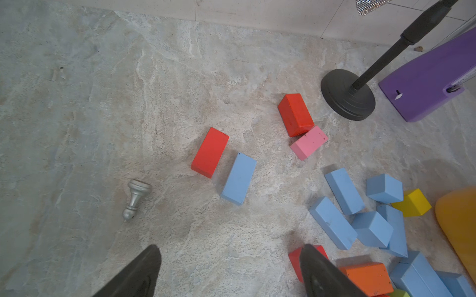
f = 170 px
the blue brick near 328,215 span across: 0.031 meters
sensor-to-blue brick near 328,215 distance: 0.213 meters
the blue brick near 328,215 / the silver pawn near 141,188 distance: 0.224 meters
